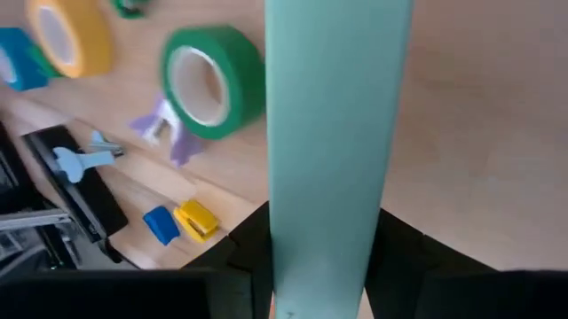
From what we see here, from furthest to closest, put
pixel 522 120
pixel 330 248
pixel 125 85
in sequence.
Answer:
pixel 125 85, pixel 522 120, pixel 330 248

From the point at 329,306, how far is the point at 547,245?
0.339 ft

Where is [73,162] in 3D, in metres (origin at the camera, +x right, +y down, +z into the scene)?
(-0.202, 0.001, 0.270)

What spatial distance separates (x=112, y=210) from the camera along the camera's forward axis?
35.3 cm

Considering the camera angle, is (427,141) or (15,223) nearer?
(427,141)

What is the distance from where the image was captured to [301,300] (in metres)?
0.086

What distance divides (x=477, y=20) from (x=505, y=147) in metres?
0.050

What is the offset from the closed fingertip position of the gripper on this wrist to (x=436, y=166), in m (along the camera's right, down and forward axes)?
(0.059, -0.016, 0.023)

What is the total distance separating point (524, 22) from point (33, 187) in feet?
2.352

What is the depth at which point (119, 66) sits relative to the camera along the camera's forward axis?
240 mm

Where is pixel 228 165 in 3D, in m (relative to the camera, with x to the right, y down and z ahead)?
(-0.043, 0.003, 0.217)

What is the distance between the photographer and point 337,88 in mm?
58

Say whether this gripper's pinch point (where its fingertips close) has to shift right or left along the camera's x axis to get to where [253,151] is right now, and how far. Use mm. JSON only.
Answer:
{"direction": "left", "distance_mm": 33}

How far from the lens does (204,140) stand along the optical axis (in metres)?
0.219

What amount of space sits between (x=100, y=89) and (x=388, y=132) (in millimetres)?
302

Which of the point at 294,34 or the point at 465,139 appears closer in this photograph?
the point at 294,34

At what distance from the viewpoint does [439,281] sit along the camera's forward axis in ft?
0.174

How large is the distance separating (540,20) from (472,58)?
0.020 metres

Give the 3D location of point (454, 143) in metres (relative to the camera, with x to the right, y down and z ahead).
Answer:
(0.073, -0.008, 0.123)

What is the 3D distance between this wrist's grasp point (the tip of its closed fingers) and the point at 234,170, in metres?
0.118

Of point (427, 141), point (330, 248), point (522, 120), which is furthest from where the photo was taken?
point (427, 141)

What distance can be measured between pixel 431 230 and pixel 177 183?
219 millimetres

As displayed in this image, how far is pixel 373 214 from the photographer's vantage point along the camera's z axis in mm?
70

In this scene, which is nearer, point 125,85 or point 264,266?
point 264,266

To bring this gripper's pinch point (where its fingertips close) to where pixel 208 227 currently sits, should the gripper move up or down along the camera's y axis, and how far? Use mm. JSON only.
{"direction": "down", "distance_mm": 38}

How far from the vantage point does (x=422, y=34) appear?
0.113 m

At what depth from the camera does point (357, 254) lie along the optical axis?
0.076 metres
